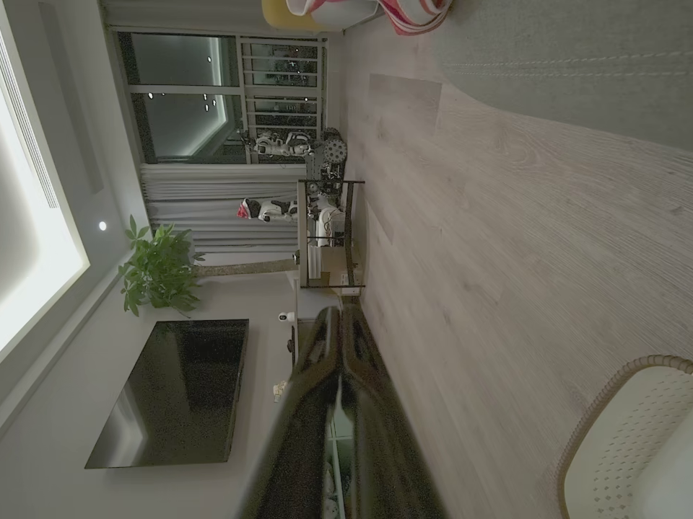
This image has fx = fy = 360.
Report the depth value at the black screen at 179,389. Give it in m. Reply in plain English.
Maybe 2.42m.
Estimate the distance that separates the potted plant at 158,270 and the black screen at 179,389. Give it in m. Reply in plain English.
~1.60m
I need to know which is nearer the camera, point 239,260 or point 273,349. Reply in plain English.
It looks like point 273,349 is nearer.
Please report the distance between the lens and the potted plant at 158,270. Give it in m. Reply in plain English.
Looks like 3.60m.
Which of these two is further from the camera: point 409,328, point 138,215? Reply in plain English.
That would be point 138,215.
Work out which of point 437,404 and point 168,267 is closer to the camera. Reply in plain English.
Point 437,404 is in front.
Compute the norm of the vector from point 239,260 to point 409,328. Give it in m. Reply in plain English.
Somewhere around 2.69m.
